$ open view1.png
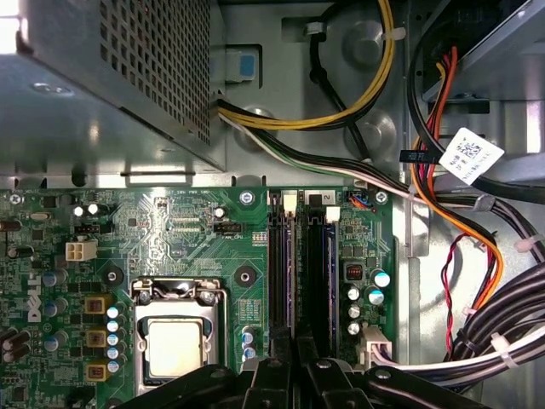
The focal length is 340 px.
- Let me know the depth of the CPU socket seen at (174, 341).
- Somewhere near 7.1 in.
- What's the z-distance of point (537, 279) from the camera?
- Point (537, 279) sits about 4.7 in away.
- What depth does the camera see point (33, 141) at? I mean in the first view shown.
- 4.1 in or so.
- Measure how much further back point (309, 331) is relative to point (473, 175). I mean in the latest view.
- Around 1.5 in, I think.
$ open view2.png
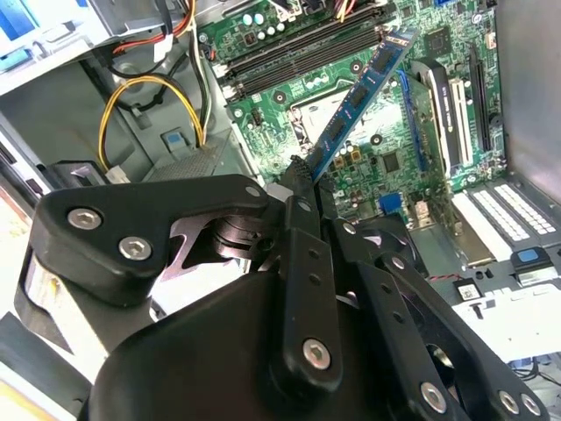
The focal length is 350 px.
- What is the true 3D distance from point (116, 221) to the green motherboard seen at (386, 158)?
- Roughly 12.6 in.
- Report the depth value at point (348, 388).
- I'd say 2.7 in.
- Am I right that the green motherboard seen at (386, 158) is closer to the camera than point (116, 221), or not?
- No
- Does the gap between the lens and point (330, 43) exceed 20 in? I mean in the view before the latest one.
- No
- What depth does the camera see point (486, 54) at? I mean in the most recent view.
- That's 11.9 in.
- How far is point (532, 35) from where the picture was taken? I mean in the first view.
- 4.5 in or so.
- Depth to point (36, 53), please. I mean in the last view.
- About 7.0 in.
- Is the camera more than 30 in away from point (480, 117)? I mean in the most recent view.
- No
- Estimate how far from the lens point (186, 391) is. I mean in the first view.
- Point (186, 391) sits about 3.6 in away.
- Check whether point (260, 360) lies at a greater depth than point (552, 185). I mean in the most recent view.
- No
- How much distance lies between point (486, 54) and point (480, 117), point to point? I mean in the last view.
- Roughly 2.2 in in a straight line.
